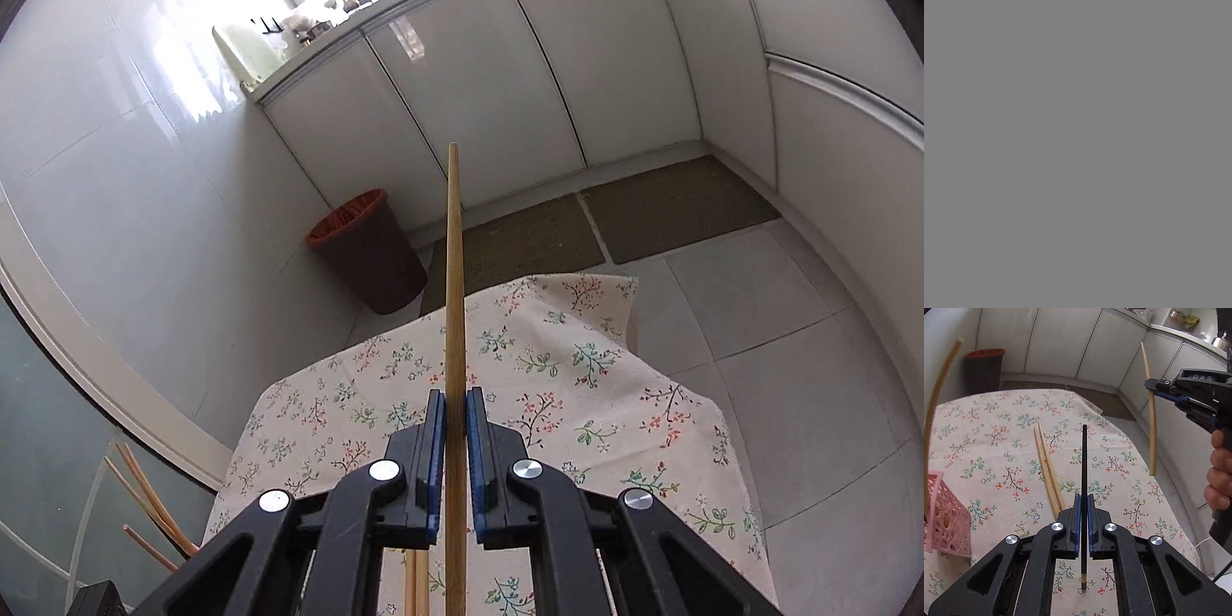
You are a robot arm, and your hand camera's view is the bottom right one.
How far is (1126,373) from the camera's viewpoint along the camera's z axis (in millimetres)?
1032

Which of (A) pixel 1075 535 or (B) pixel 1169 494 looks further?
(B) pixel 1169 494

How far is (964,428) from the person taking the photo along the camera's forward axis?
245 millimetres

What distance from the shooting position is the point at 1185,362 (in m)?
0.512

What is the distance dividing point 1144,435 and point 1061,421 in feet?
2.606

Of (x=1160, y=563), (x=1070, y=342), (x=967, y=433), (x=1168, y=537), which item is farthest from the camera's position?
(x=1070, y=342)

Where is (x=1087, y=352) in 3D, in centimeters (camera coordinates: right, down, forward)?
(5.7, -79.8, 84.3)

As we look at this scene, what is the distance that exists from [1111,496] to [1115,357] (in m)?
1.109

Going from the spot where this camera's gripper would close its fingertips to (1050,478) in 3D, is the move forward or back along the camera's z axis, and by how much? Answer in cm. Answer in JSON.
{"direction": "forward", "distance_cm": 10.8}

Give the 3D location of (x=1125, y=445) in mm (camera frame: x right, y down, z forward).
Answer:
(119, -41, 354)

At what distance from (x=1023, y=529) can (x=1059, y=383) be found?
1125 millimetres

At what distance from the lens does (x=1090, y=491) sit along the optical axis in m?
0.246

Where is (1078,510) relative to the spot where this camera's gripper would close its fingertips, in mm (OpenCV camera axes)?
(-6, -2, -31)

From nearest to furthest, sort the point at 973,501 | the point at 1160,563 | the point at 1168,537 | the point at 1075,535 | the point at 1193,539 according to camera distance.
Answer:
the point at 1160,563 → the point at 1075,535 → the point at 973,501 → the point at 1168,537 → the point at 1193,539

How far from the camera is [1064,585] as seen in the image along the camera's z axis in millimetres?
141

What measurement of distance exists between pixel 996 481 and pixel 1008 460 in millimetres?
46

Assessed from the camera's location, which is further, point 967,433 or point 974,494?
point 967,433

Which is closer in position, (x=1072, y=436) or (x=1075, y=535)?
(x=1075, y=535)

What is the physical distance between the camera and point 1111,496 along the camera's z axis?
0.250 metres

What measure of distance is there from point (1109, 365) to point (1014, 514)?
1.188m

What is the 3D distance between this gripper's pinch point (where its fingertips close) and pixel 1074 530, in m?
0.051

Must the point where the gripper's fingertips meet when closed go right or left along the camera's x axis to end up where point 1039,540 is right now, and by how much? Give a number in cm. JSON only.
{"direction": "left", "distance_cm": 2.7}

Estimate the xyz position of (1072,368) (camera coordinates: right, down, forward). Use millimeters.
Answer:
(-52, -707, 943)

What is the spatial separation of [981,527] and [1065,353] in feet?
3.579

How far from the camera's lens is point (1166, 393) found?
14.4cm

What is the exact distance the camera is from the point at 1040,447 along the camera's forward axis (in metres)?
0.274

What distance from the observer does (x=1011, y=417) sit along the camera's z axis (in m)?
0.299
